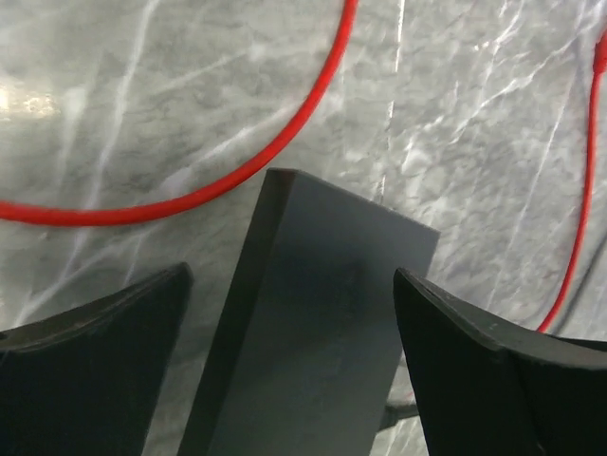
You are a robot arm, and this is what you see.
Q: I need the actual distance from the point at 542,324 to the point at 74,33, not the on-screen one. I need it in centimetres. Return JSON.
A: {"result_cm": 41.3}
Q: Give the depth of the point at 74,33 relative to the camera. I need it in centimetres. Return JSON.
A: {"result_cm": 12.0}
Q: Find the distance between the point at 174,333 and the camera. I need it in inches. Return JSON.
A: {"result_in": 5.6}
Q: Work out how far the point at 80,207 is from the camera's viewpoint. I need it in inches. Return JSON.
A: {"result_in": 5.1}
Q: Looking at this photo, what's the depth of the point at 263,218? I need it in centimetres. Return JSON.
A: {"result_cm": 15.8}
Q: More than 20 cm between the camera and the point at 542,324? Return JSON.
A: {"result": true}
